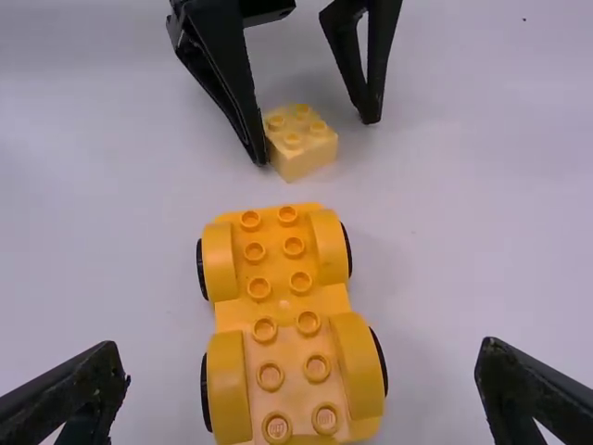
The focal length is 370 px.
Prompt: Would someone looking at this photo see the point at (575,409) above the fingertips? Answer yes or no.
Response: no

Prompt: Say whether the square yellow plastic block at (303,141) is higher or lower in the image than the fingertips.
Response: higher

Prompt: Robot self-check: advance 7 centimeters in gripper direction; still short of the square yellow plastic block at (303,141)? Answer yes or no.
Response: yes

